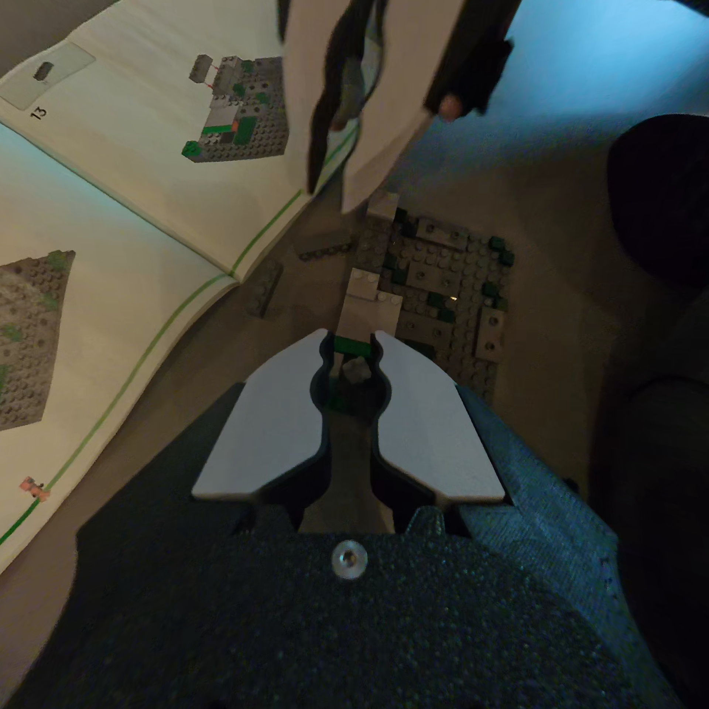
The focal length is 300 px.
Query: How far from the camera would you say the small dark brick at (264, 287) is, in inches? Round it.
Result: About 6 in
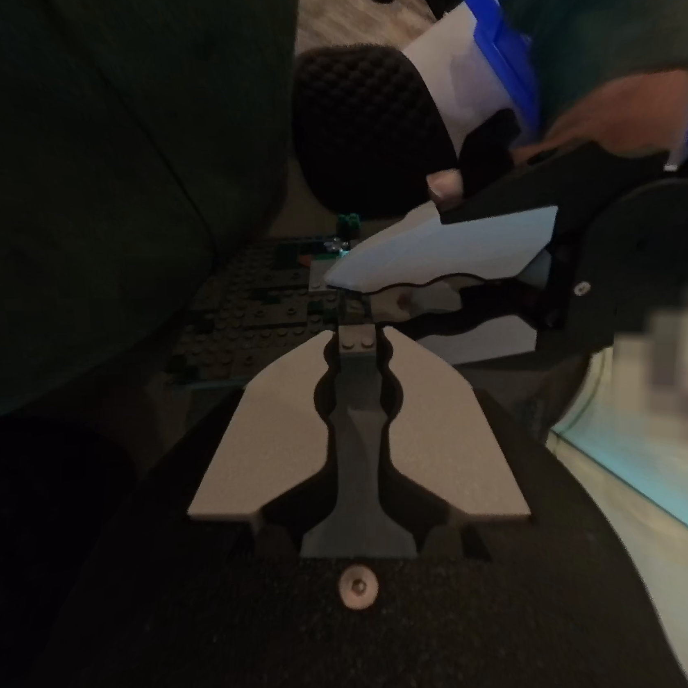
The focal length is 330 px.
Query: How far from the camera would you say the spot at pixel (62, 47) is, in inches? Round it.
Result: About 4 in
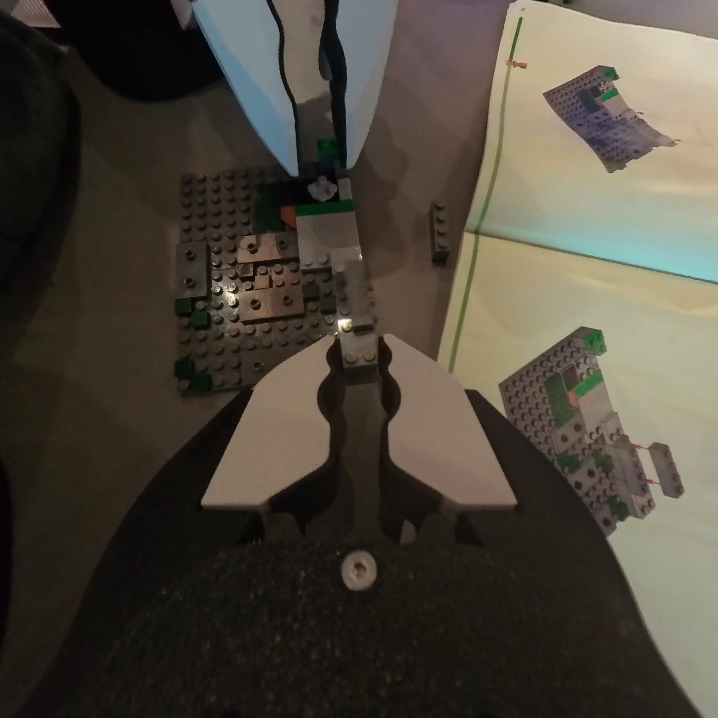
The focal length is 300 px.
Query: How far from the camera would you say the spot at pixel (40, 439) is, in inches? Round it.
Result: About 6 in
